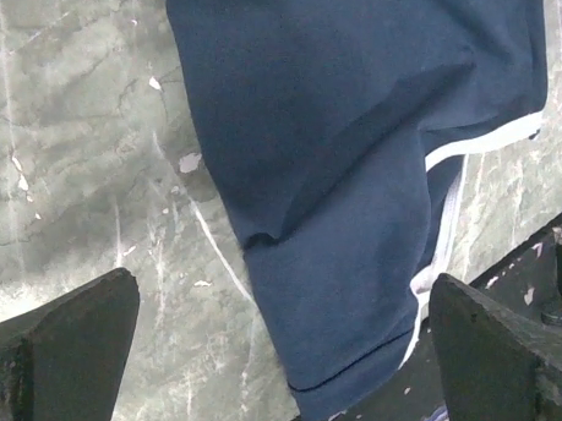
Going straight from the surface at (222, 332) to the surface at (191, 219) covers 5.0 centimetres.
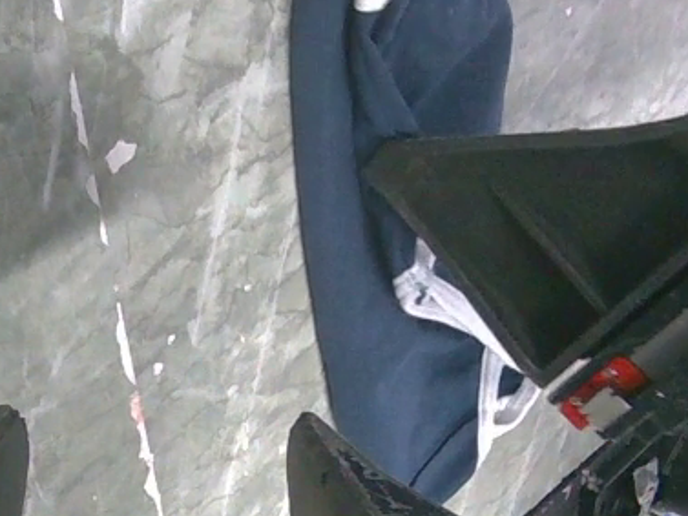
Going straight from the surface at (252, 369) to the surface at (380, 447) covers 7.4 centimetres.
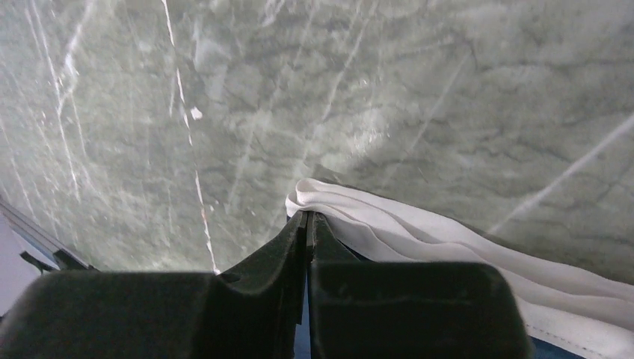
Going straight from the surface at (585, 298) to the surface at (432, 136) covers 6.9 centimetres.
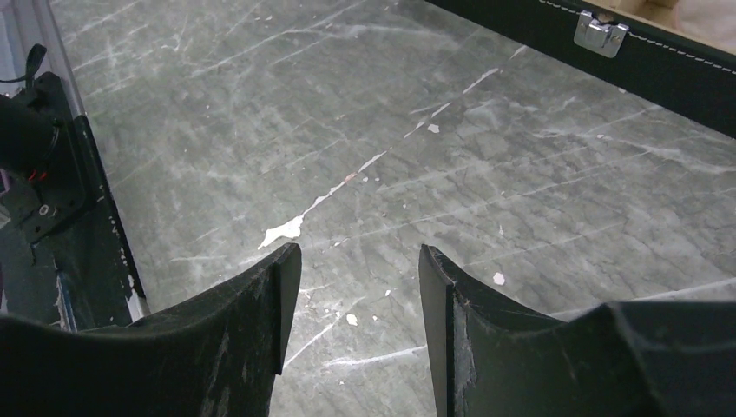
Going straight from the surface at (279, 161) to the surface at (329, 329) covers 13.5 centimetres.
